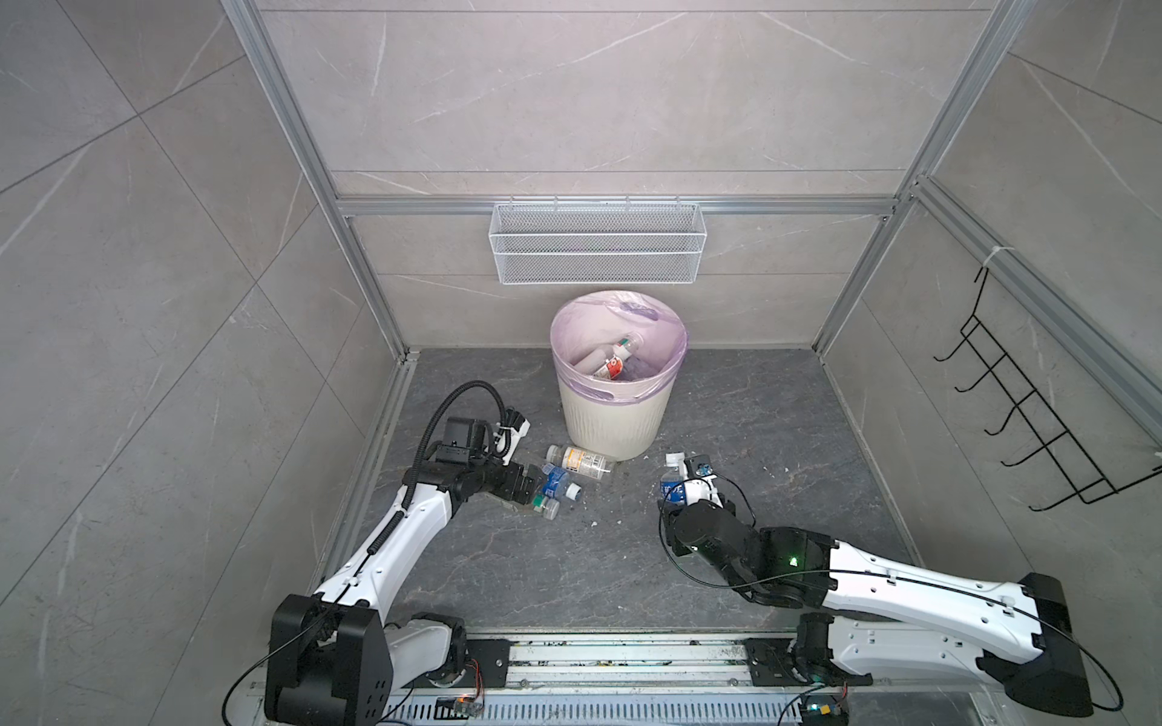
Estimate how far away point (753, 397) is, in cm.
112.2
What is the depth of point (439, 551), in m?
0.877
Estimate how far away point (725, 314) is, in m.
1.177
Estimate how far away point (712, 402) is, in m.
1.118
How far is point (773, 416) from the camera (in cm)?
108.9
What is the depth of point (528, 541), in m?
0.889
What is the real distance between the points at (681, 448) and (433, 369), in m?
0.681
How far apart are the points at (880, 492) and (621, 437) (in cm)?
62.1
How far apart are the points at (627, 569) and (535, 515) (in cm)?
21.4
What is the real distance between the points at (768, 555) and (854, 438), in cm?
72.5
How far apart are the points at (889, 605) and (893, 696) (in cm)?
42.5
